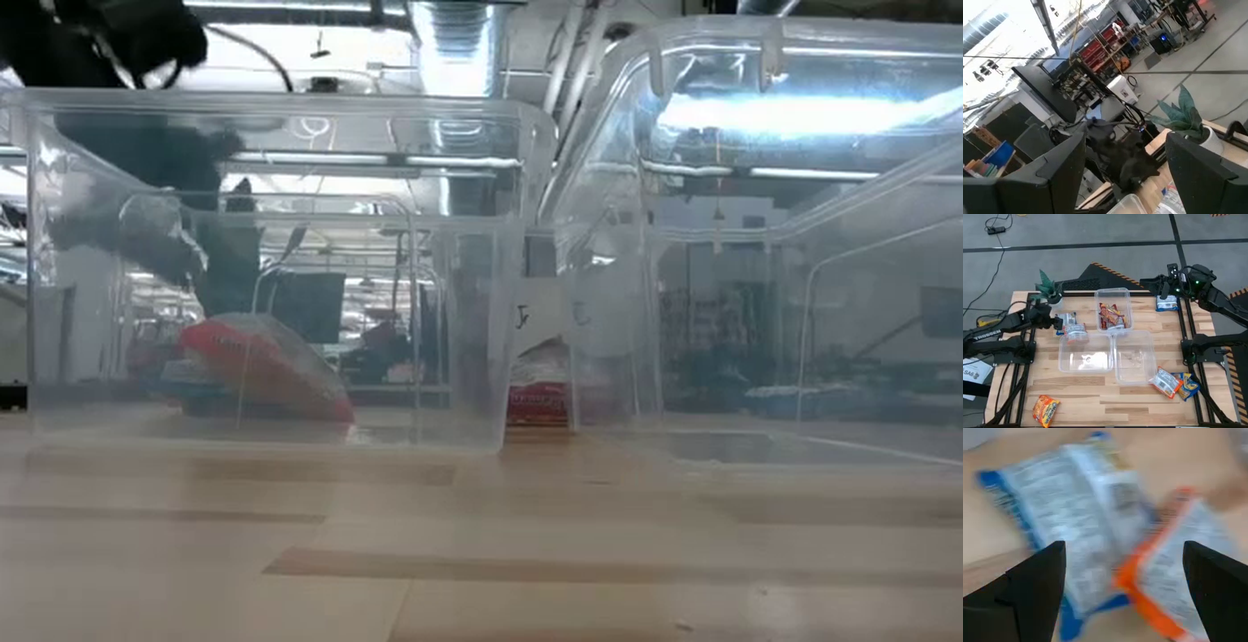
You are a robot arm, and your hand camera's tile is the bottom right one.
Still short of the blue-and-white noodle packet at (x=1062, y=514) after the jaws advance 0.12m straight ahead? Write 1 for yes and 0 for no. 0
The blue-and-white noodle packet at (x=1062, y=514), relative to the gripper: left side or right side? left
